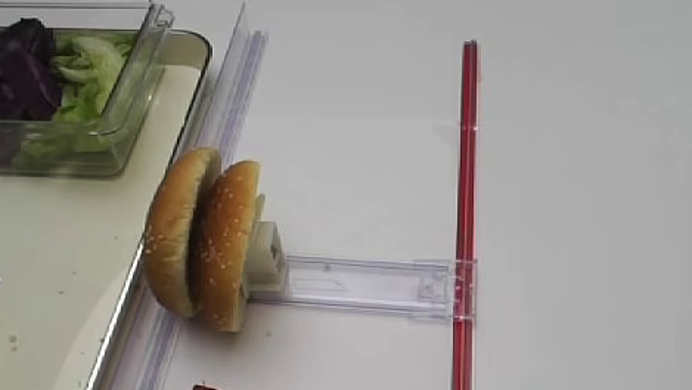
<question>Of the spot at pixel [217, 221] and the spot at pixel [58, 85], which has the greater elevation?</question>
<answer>The spot at pixel [217, 221].</answer>
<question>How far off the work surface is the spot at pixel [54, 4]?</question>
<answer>3.6 cm.</answer>
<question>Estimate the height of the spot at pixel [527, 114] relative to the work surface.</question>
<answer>0.0 cm.</answer>
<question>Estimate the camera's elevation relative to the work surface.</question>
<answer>34.1 cm.</answer>
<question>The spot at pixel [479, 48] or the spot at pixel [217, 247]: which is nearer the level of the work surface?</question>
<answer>The spot at pixel [479, 48].</answer>
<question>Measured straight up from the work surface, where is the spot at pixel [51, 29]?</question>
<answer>2.7 cm.</answer>
